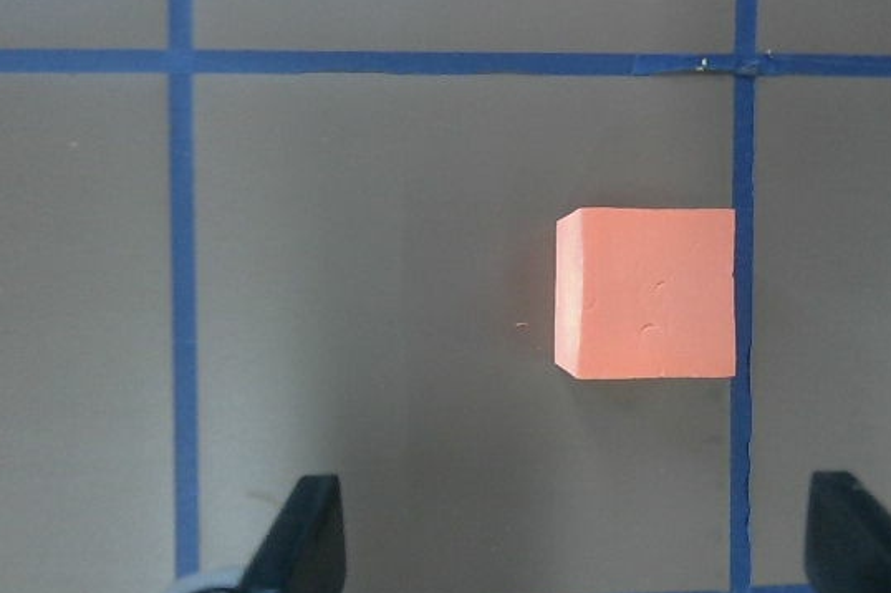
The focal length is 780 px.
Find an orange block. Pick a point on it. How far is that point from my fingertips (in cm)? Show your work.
Where the fingertips would meet: pixel (572, 495), depth ≈ 15.9 cm
Orange block: pixel (645, 294), depth ≈ 27.8 cm
Ahead = object depth - fingertip depth = 27.8 - 15.9 = 11.9 cm
Right of the fingertips ≈ 3.5 cm
Down from the fingertips ≈ -4.3 cm
Total distance = √(ahead² + right² + down²) = √(11.9² + 3.5² + (-4.3)²) = 13.1 cm
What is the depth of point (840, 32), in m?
0.344
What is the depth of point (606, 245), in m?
0.277
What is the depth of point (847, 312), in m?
0.349
